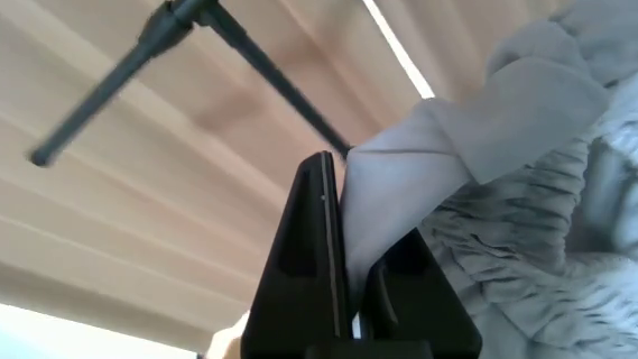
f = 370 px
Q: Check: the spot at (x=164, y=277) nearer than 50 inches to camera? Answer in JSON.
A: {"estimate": true}
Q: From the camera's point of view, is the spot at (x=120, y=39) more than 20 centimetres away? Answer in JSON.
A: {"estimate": true}
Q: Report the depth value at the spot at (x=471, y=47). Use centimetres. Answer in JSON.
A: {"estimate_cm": 69.4}
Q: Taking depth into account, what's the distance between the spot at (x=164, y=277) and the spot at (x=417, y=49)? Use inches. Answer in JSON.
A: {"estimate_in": 35.6}
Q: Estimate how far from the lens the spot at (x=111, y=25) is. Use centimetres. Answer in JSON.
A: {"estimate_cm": 57.1}
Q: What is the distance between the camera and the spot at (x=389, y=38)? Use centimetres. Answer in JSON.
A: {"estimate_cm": 63.9}
